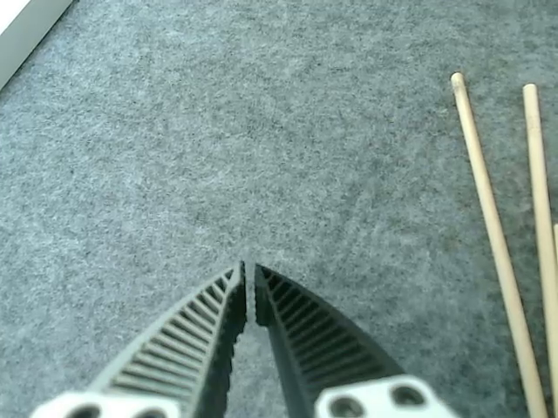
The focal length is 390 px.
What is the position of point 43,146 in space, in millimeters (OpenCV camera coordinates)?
(-134, -36, 226)

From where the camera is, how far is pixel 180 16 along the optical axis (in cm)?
25.1

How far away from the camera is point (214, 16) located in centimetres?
24.8

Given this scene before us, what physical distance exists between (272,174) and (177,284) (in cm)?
7.1

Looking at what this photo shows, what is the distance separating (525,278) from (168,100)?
0.199m

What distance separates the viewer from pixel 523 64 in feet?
0.667

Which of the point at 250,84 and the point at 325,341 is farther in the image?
the point at 250,84

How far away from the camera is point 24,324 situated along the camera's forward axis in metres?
0.186

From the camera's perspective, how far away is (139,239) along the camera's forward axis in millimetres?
196

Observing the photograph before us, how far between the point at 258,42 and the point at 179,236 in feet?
0.410

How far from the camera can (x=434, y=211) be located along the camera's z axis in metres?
0.180

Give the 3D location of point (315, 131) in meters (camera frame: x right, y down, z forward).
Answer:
(0.019, -0.041, 0.205)

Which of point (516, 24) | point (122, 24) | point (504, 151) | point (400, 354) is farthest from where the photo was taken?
point (122, 24)

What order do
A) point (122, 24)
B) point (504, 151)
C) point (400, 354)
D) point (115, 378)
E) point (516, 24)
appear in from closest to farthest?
point (115, 378)
point (400, 354)
point (504, 151)
point (516, 24)
point (122, 24)

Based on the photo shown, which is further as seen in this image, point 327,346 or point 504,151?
point 504,151

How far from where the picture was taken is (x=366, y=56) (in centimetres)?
21.9

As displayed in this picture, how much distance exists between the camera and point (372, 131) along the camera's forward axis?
0.656ft

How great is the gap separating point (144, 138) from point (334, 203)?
112 mm

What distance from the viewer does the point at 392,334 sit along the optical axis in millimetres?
163

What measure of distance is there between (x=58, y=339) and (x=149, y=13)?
0.662ft

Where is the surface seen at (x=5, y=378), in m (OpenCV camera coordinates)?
(-0.123, 0.076, 0.177)

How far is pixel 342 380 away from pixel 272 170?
0.132 m

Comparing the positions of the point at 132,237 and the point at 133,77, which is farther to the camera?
the point at 133,77
